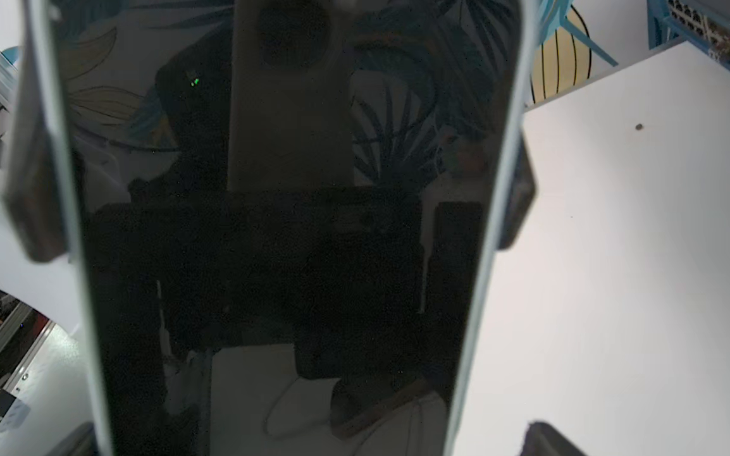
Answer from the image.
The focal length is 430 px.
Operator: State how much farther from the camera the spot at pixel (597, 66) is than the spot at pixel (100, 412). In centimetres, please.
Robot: 44.1 centimeters
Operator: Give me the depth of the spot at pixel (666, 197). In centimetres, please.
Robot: 32.1 centimeters
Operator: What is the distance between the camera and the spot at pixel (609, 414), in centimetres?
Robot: 25.3 centimeters
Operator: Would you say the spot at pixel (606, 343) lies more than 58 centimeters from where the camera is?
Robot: no
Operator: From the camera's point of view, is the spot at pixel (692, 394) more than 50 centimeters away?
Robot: no
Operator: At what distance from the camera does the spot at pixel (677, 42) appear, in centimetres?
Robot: 42.8 centimeters
